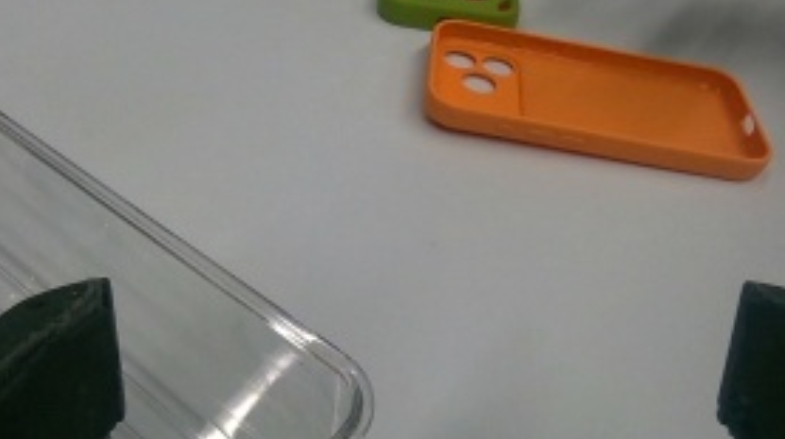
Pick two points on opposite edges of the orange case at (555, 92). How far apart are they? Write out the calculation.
Physical size ≈ 15.5 cm
Edges: (429, 69), (763, 132)
Apparent size = √((763 - 429)² + (132 - 69)²) = 340 px
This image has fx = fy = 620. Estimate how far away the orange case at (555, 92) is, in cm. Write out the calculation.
Depth = focal length × physical size / apparent size = 620 × 15.5 / 340 = 28.3 cm
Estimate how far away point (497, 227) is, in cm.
23.4
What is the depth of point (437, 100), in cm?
26.4
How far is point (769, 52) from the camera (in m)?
0.345
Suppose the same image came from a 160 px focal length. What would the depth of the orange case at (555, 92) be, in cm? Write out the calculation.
Depth = focal length × physical size / apparent size = 160 × 15.5 / 340 = 7.3 cm
